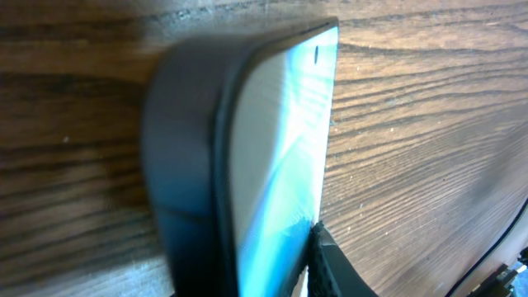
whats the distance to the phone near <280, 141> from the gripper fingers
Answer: 42mm
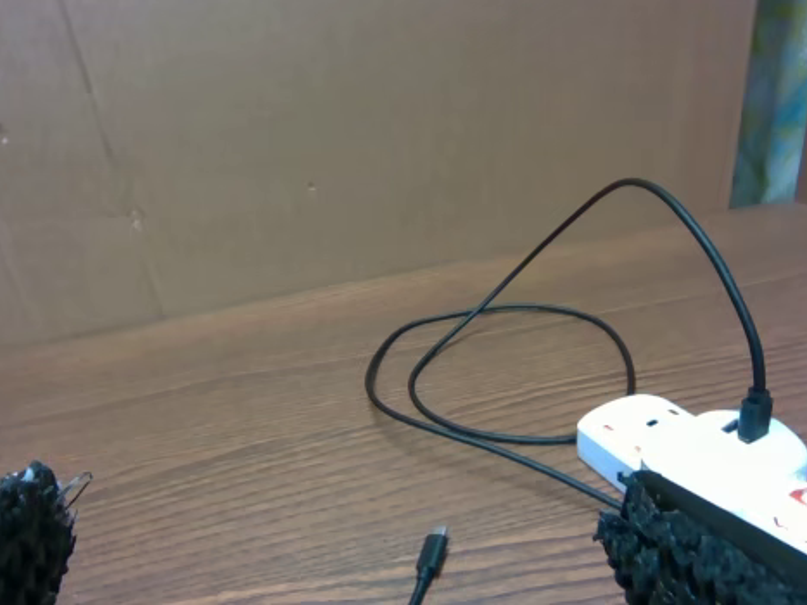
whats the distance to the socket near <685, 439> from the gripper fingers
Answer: 240mm
